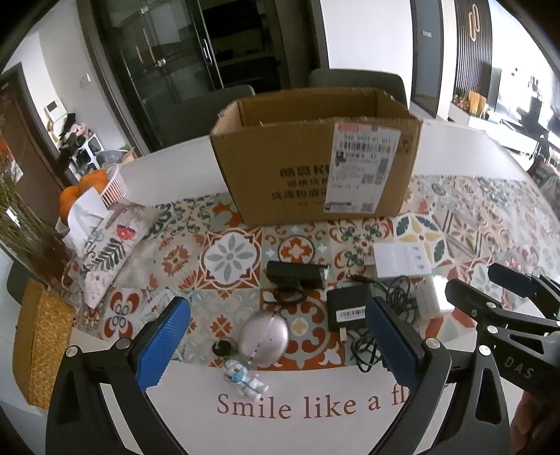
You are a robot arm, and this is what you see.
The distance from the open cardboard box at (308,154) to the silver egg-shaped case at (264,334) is 19 centimeters.
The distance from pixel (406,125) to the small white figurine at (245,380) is 31 centimeters.
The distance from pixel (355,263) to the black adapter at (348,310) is 8 centimeters.
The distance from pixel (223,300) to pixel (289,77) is 160 centimeters.
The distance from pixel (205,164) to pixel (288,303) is 39 centimeters.
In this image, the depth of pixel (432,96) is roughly 224 centimeters.
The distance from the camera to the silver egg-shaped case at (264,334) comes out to 20 centimeters.
